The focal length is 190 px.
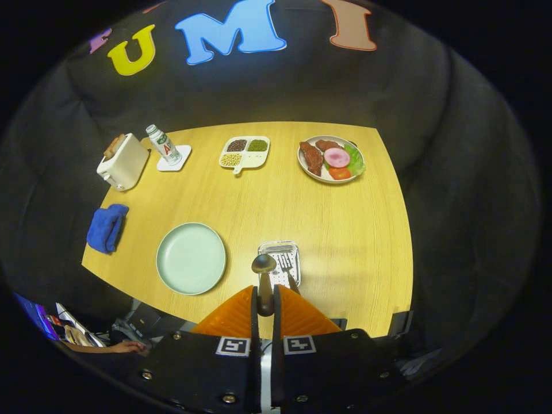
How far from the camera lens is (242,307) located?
3.89 inches

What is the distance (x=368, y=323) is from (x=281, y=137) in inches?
27.76

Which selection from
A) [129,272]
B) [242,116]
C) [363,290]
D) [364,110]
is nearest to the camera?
[363,290]

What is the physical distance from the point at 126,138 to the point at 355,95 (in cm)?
91.2

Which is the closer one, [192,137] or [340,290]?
[340,290]

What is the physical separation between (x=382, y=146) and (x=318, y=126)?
0.851 feet

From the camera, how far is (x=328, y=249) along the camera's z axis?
41.4 cm

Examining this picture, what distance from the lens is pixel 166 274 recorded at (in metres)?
0.403

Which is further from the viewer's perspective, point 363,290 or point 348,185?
point 348,185

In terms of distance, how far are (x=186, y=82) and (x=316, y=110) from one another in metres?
0.522

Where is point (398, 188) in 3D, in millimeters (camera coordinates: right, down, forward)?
(368, -66, 477)

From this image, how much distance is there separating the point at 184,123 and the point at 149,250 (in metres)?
0.670

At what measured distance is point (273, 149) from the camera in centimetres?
61.3

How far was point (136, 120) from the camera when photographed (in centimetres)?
69.0

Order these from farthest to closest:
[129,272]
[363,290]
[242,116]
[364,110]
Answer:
[242,116]
[364,110]
[129,272]
[363,290]

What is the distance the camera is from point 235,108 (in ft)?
2.142

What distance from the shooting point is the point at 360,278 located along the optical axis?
1.205 ft

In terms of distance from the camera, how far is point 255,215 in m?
0.484

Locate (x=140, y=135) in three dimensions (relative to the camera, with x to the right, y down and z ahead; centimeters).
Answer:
(-77.2, -48.9, 81.2)

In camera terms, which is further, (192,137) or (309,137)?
(192,137)

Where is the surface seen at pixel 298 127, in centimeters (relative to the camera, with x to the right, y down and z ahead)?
(9.0, -35.0, 66.8)

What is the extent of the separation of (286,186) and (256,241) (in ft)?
0.638

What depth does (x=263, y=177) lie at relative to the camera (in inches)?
21.64
